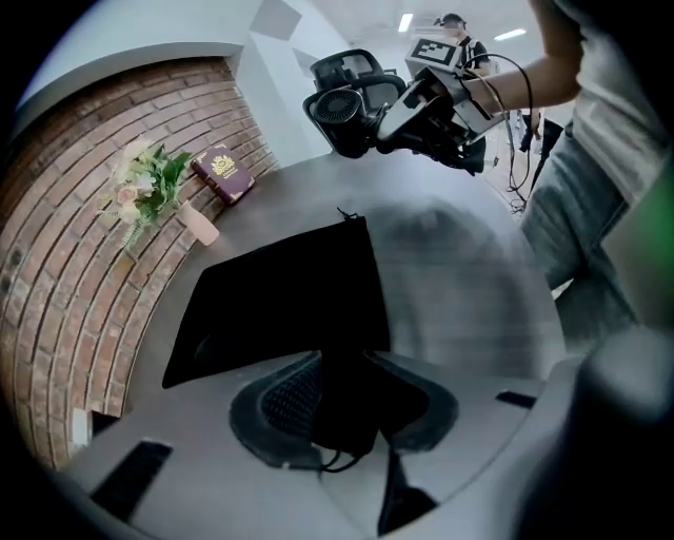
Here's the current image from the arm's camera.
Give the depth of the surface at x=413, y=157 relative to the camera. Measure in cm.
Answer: 33.4
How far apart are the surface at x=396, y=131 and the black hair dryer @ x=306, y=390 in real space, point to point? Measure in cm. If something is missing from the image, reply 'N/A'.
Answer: N/A
